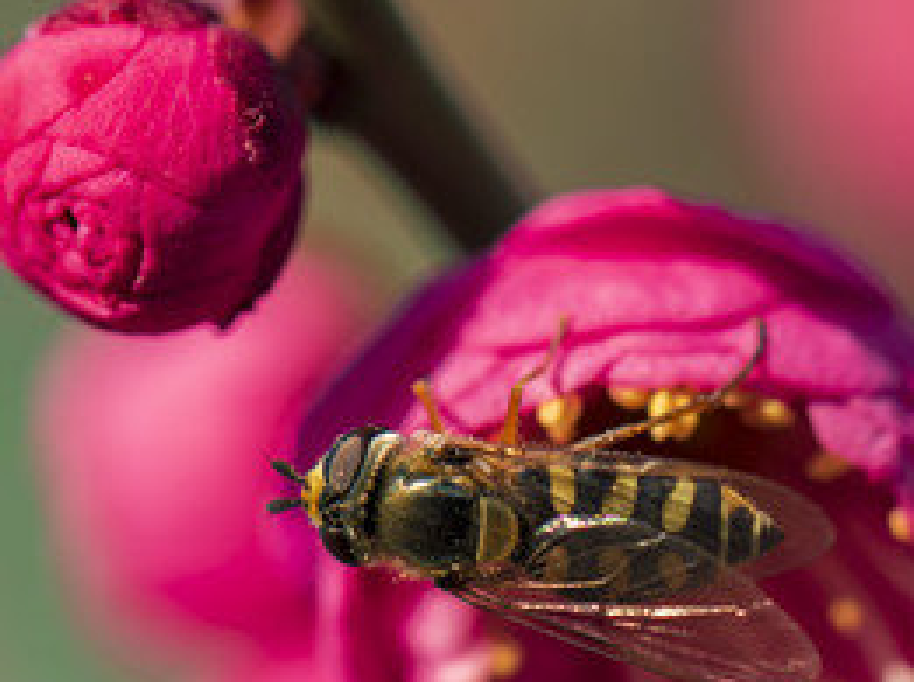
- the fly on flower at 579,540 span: 1.2 cm
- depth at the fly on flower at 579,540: 6.9 cm
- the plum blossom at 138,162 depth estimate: 6.1 cm
